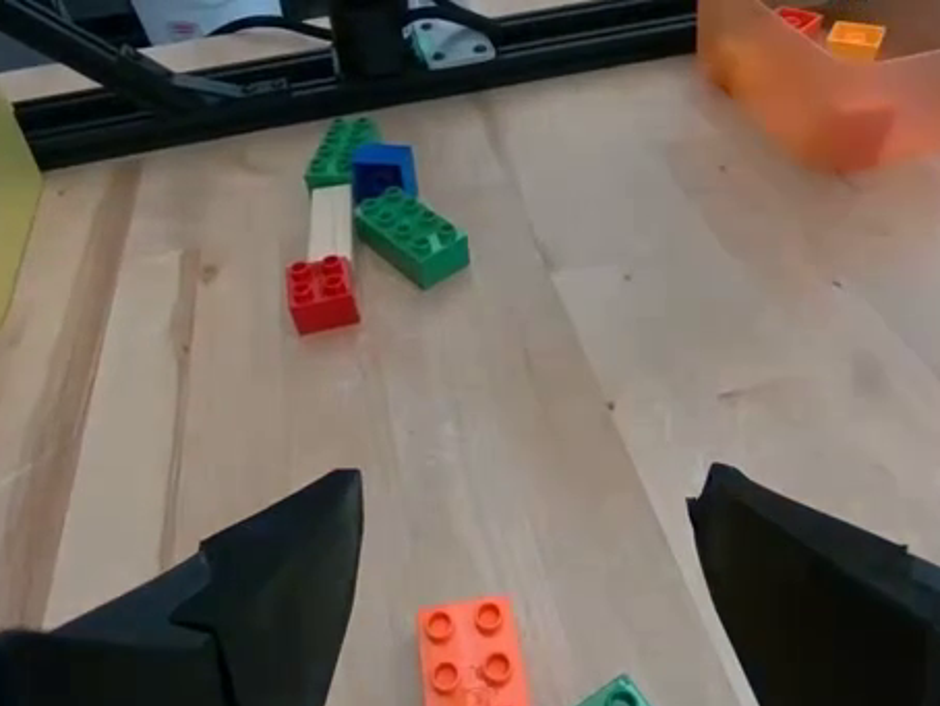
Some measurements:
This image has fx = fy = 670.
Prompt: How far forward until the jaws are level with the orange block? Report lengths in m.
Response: 0.066 m

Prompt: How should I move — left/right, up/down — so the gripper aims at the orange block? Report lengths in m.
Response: left: 0.010 m, down: 0.101 m

